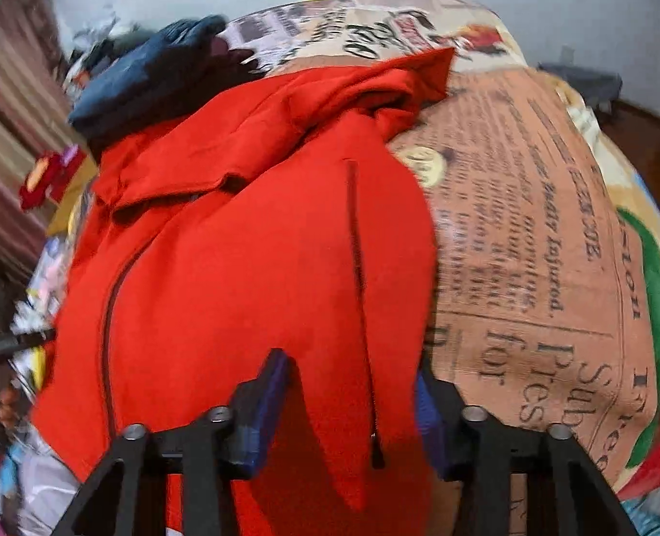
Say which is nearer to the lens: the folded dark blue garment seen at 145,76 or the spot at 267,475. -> the spot at 267,475
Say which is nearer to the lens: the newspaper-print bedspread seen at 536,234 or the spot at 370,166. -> the newspaper-print bedspread seen at 536,234
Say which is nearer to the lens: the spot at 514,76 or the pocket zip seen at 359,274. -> the pocket zip seen at 359,274
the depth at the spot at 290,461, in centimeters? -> approximately 9.5 cm
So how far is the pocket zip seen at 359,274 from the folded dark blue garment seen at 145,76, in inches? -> approximately 14.8 in
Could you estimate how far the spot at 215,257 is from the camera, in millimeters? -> approximately 153 mm
